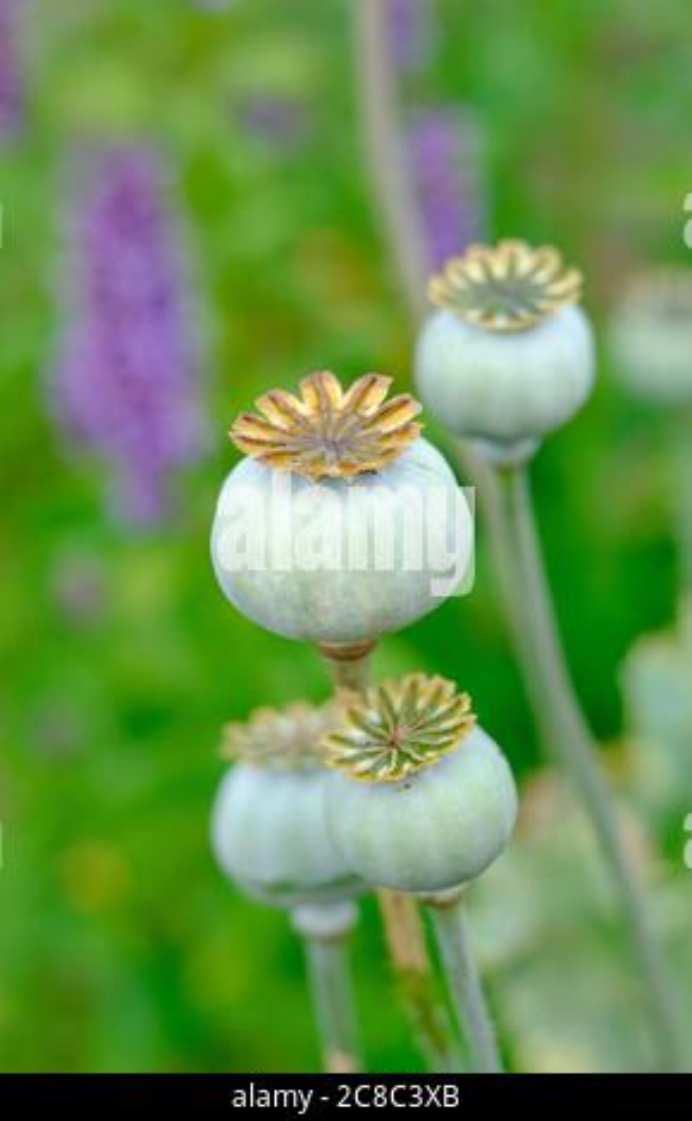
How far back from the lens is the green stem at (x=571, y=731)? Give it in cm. approximately 60.2 cm
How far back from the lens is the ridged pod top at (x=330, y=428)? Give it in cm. approximately 48.0 cm
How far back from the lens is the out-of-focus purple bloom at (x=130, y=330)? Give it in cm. approximately 93.8 cm
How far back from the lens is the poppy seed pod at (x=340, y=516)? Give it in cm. approximately 47.3 cm
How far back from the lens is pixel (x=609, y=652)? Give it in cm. approximately 105.9 cm
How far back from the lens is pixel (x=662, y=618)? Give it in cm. approximately 107.5 cm
